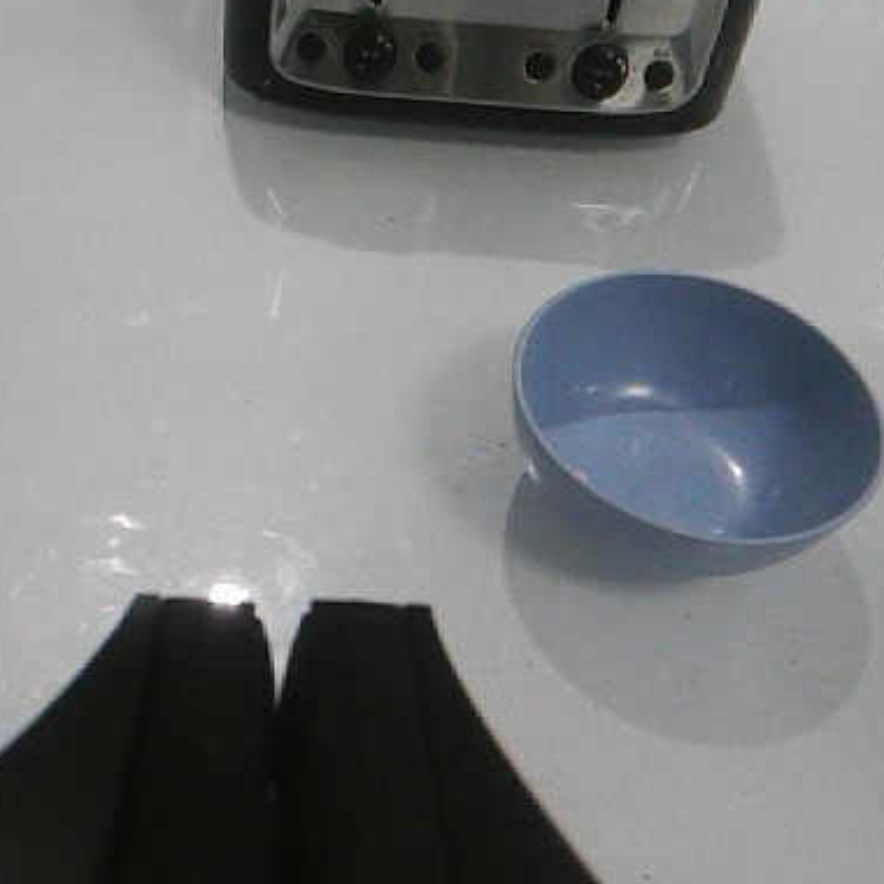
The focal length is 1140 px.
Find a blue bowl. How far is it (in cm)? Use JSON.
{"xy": [692, 417], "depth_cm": 48.1}
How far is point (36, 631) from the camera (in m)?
0.411
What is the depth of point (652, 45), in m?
0.569
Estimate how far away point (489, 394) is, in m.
0.496
